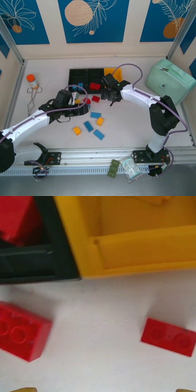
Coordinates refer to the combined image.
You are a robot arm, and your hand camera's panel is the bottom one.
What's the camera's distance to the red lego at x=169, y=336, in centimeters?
12.7cm

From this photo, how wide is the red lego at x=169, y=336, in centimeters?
1.5cm

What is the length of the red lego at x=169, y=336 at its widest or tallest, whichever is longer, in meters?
0.031m

